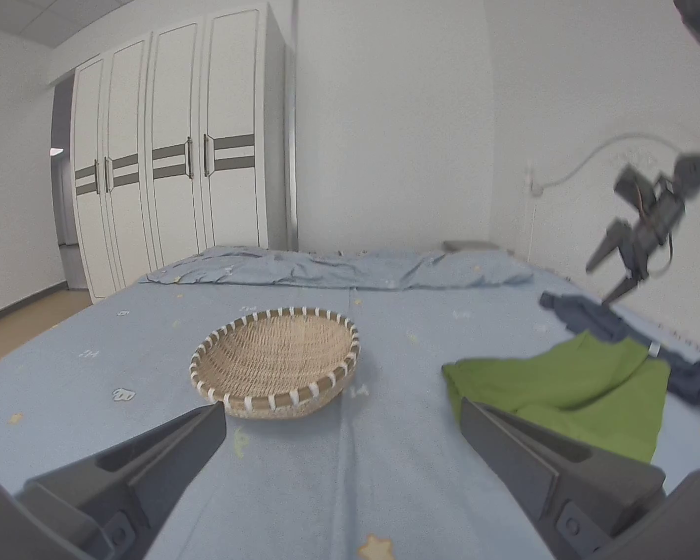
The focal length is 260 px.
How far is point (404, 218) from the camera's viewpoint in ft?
6.201

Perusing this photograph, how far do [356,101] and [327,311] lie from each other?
176.5 cm

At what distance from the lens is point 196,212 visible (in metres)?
1.334

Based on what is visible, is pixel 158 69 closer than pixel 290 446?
No

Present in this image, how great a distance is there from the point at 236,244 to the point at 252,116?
28.48 inches

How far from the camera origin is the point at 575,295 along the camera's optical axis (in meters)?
0.794

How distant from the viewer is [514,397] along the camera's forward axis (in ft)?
1.009

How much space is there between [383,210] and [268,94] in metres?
1.103

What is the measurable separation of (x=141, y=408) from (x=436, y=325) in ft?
2.114

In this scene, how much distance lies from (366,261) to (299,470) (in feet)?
2.733

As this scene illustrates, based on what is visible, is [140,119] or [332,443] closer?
[332,443]

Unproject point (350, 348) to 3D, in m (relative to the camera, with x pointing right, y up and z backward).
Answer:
(0.002, -0.104, -0.383)

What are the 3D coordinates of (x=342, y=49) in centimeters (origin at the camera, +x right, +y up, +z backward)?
(-4.8, 169.8, -149.4)

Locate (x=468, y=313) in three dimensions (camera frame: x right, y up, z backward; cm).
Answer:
(33.9, -9.6, -69.2)

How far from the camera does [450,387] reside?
39.3 centimetres

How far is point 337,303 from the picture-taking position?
0.770 meters

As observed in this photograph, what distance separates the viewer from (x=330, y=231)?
1912mm

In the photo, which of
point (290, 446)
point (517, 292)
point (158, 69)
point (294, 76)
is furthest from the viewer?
point (294, 76)

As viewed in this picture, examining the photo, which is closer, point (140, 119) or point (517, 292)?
point (517, 292)

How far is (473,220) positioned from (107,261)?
2776 mm

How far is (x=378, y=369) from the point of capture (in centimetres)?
45.9

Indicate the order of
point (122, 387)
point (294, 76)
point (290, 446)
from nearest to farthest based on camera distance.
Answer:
point (290, 446), point (122, 387), point (294, 76)

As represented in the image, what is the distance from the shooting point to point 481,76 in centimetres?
154.7
